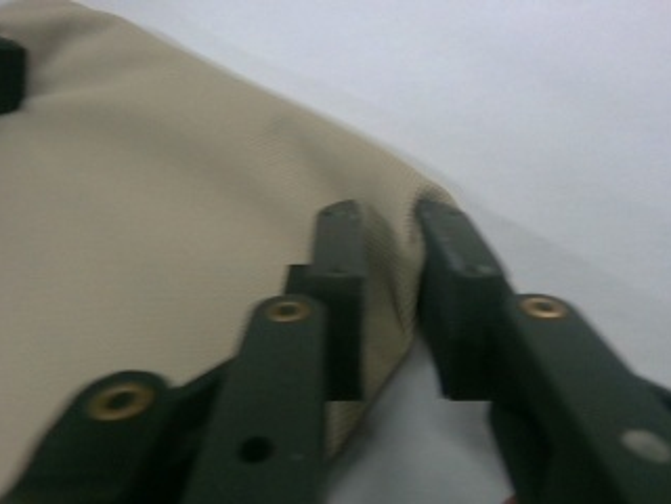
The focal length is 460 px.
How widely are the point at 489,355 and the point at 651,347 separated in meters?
0.044

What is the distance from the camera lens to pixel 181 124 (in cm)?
13.5

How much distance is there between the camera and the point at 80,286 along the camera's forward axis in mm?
121

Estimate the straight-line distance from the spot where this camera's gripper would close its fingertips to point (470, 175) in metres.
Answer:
0.036

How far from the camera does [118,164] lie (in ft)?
0.453

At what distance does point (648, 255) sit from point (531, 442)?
6.3 cm

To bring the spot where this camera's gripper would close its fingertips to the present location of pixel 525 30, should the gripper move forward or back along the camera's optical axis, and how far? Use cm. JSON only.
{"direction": "forward", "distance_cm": 2.4}

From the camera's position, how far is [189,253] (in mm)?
117

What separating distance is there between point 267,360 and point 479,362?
3.7 cm

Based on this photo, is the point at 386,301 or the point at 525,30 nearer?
the point at 386,301

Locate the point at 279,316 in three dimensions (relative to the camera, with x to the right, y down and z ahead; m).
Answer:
(-0.009, 0.010, 0.072)

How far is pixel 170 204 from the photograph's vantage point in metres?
0.127

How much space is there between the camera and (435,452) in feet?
0.312

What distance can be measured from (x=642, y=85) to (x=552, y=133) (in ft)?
0.093

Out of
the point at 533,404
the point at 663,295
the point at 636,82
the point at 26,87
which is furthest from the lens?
the point at 26,87

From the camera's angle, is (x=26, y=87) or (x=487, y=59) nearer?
(x=487, y=59)

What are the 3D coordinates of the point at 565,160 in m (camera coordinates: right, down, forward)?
(0.060, -0.024, 0.115)

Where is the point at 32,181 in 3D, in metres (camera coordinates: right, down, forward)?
(-0.094, -0.022, 0.145)

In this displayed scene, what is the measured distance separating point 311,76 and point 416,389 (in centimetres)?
10.3

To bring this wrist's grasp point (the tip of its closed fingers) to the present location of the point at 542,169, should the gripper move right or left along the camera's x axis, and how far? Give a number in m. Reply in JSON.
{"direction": "right", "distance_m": 0.040}

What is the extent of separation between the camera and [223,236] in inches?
4.63

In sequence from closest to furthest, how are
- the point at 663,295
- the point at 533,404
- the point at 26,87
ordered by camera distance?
the point at 533,404 → the point at 663,295 → the point at 26,87

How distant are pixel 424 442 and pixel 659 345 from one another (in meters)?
0.054

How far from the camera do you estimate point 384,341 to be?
3.72 inches

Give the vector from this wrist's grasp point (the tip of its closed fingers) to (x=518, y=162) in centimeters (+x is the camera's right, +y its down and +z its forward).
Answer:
(3.5, -3.0, 0.6)

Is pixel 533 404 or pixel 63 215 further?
pixel 63 215

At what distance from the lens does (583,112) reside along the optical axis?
0.392 feet
